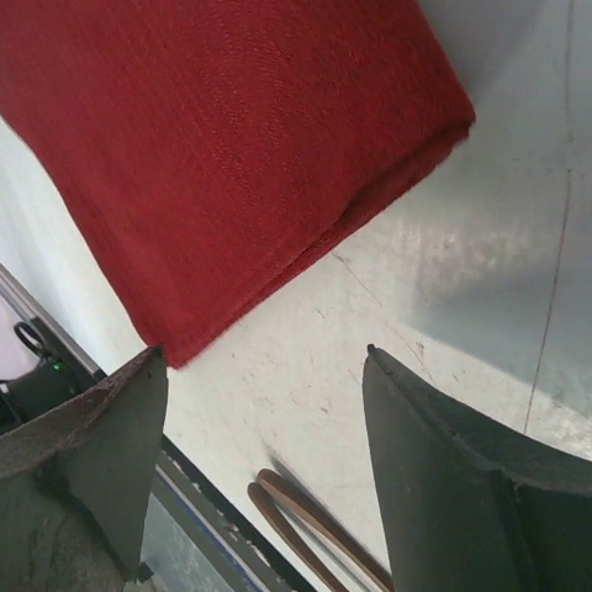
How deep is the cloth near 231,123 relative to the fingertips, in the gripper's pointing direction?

about 7.0cm

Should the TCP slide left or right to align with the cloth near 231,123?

left

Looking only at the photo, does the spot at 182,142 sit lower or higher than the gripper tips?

higher

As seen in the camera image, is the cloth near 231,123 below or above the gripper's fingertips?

above

